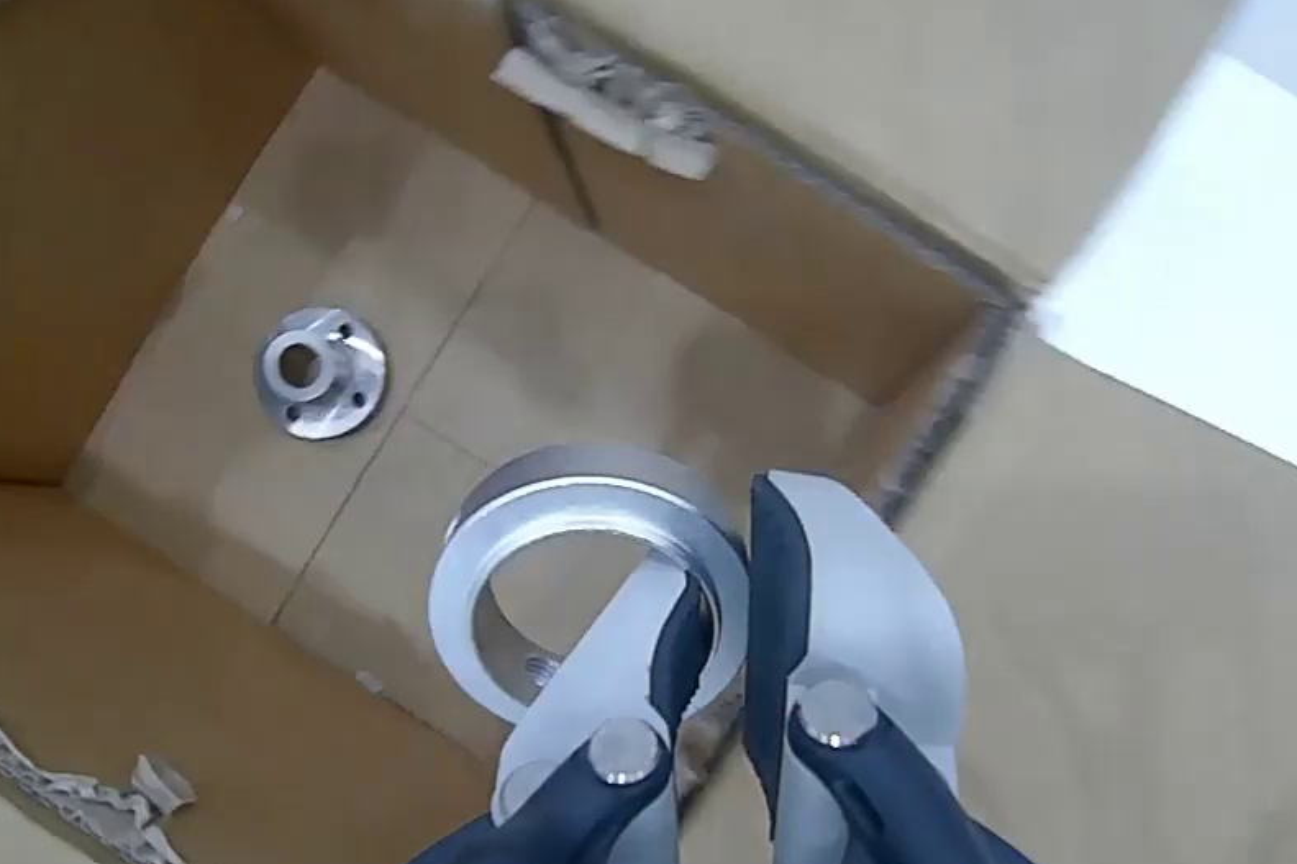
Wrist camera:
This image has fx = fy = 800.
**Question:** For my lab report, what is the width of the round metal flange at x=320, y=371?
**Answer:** 0.050 m.

